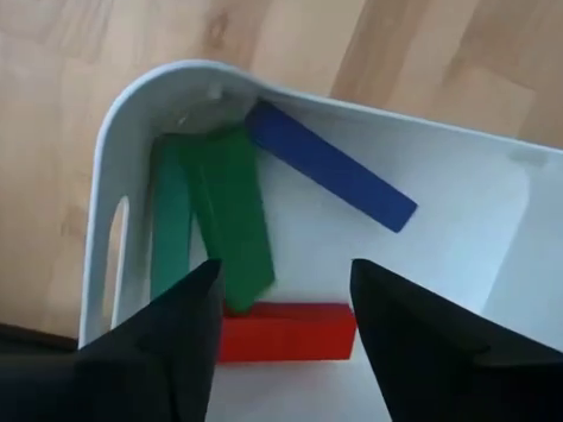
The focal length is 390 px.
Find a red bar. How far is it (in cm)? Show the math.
Location: (286, 333)
Opposite edges: (285, 303), (287, 360)
Size in pixels = √((287 - 285)² + (360 - 303)²) = 57 px
True size ≈ 2.7 cm
Depth = focal length · true size / size in pixels = 390 · 2.7 / 57 = 18.5 cm
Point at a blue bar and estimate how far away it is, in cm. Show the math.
Location: (330, 167)
Opposite edges: (249, 115), (408, 220)
Size in pixels = √((408 - 249)² + (220 - 115)²) = 191 px
True size ≈ 8.1 cm
Depth = focal length · true size / size in pixels = 390 · 8.1 / 191 = 16.5 cm
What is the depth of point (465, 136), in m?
0.177
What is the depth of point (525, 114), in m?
0.178
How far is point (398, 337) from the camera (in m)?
0.075
